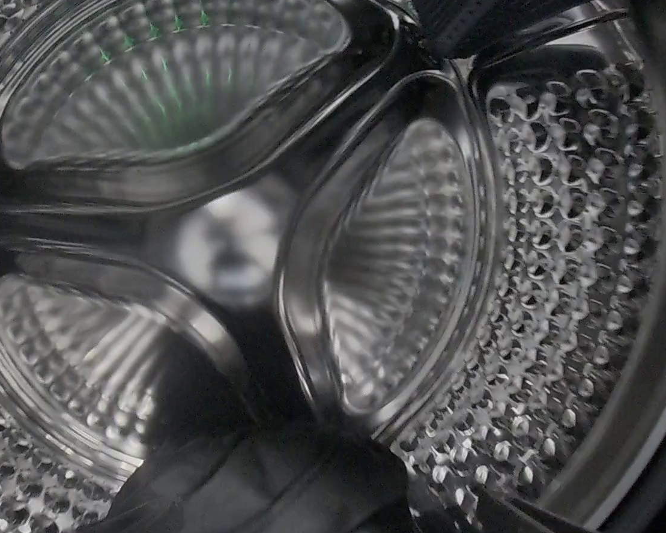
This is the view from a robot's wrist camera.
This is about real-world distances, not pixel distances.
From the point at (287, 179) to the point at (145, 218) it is 10 cm.
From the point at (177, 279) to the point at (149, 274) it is 2 cm.
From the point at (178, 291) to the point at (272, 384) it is 10 cm.
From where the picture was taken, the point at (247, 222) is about 21 cm away.
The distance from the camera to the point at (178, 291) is 20 cm.
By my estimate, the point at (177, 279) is 20 cm from the camera.
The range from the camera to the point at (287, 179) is 21 cm.
